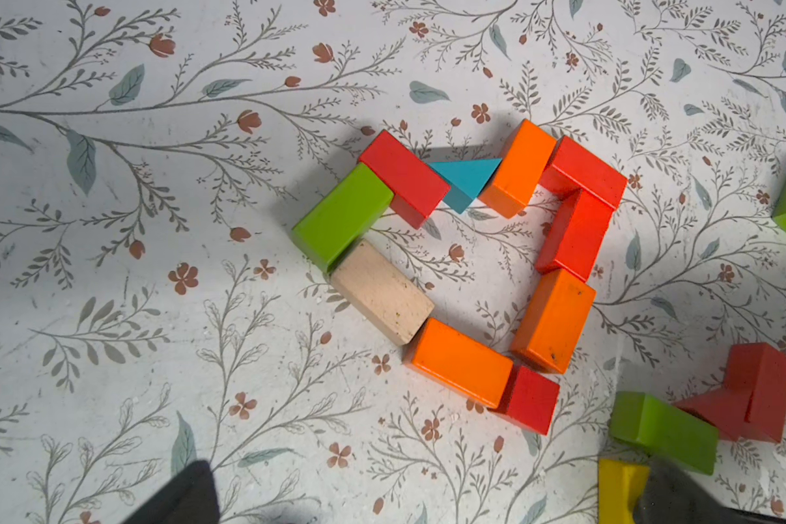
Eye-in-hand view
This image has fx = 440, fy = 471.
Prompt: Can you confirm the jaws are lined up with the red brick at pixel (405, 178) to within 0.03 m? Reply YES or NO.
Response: YES

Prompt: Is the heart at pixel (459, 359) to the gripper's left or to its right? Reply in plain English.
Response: With the gripper as reference, the heart at pixel (459, 359) sits to the right.

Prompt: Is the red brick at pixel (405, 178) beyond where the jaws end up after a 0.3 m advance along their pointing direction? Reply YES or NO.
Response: NO

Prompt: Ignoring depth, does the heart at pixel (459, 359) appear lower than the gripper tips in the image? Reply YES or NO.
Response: NO.

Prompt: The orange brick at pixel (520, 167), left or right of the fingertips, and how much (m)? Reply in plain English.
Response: The left/right gap between the gripper fingers and the orange brick at pixel (520, 167) measures 0.065 m right.

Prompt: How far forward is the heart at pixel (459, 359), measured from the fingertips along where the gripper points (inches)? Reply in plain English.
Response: The approach depth from the fingertips to the heart at pixel (459, 359) is about 5.5 in.

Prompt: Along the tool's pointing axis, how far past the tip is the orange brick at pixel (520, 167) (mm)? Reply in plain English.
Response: Along the gripper's pointing direction, the orange brick at pixel (520, 167) lies ahead of the fingertips by 234 mm.

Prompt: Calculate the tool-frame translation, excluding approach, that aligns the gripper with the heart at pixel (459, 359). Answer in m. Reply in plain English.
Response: The alignment correction needed for the heart at pixel (459, 359) in gripper coordinates is 0.019 m right and 0.095 m down.

